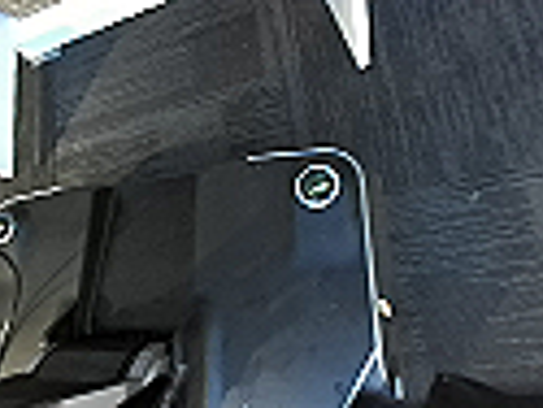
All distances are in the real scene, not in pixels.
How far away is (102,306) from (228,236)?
23.6cm

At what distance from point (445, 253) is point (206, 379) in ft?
1.56

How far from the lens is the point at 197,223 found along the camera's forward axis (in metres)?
0.54

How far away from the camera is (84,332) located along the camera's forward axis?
1.782 feet

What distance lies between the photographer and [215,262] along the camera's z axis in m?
0.51

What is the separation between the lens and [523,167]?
68.8cm

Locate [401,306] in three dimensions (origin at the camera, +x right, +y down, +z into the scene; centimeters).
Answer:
(23.5, 18.6, 70.4)

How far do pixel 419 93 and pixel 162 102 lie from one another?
57.4 cm

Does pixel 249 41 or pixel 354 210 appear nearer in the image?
pixel 354 210

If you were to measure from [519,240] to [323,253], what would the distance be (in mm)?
411

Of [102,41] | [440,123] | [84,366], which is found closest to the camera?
[84,366]

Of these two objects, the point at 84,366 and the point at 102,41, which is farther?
the point at 102,41

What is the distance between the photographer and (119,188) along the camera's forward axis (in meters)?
0.64

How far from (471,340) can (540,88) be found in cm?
45.7

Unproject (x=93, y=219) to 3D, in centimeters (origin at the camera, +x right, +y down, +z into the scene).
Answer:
(-29.0, 2.5, 59.8)

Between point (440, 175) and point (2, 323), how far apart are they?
0.80 meters

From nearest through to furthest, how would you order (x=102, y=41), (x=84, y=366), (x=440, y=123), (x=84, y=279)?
(x=84, y=366) → (x=84, y=279) → (x=440, y=123) → (x=102, y=41)

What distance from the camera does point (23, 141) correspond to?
1018mm

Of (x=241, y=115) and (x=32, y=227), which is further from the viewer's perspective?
(x=241, y=115)

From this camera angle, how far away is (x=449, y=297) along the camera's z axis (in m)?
0.69

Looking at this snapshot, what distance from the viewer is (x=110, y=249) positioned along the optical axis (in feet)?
1.97

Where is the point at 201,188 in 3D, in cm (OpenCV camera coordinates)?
(-10.2, -2.2, 54.8)

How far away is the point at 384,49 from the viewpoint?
0.79 m
